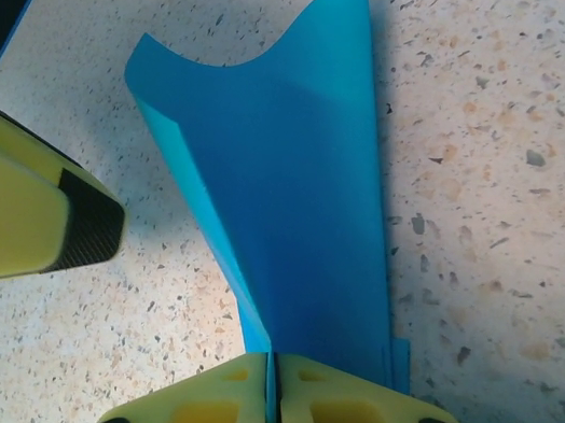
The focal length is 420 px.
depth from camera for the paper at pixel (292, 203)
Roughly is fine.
Roughly 0.12 metres.
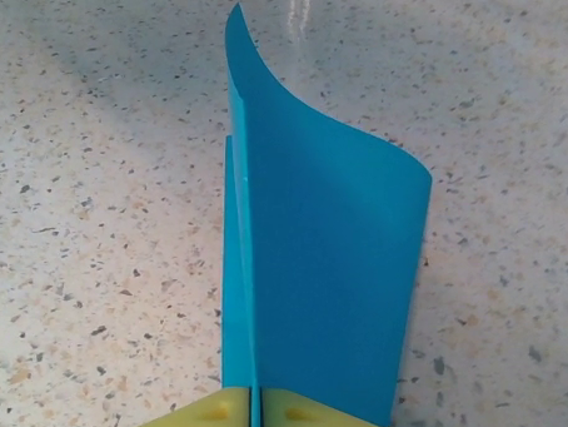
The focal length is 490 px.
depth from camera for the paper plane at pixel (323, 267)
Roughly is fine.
Roughly 0.15 metres.
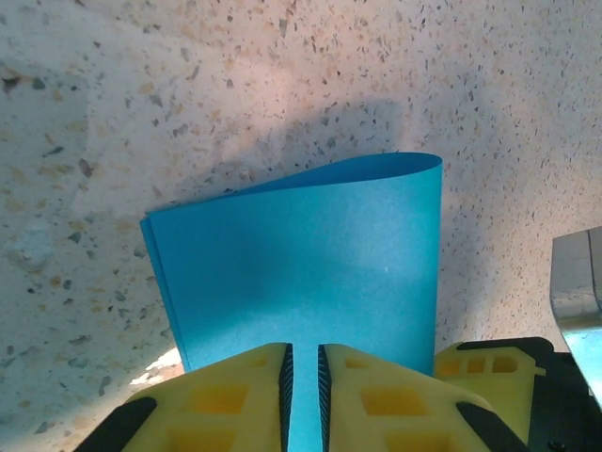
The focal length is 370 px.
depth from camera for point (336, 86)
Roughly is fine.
Roughly 0.11 metres.
